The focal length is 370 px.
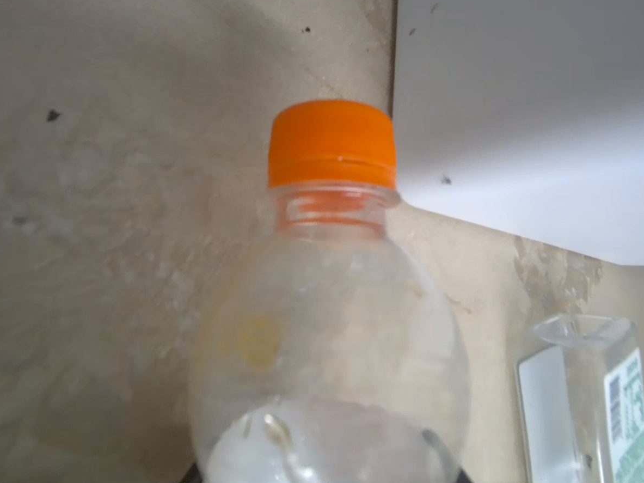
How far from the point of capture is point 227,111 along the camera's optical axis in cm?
11.5

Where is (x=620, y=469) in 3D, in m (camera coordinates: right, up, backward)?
(0.142, -0.101, -0.173)

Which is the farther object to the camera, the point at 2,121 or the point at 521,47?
the point at 521,47

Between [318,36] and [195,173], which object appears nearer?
[195,173]

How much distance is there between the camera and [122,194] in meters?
0.098

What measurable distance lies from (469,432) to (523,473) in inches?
2.26

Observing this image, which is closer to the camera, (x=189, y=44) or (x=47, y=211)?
(x=47, y=211)

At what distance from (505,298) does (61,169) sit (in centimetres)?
20.3

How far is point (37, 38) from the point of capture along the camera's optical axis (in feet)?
0.292

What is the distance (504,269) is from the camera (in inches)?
7.88

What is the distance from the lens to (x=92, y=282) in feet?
0.303

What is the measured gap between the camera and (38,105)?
3.48 inches

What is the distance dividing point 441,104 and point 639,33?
2.24 inches

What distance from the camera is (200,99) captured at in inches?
4.36

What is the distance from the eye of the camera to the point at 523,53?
10.7cm

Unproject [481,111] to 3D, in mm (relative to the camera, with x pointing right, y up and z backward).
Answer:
(51, 39, -117)

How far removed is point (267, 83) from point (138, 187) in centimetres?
5.4

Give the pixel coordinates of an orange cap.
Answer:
(333, 150)
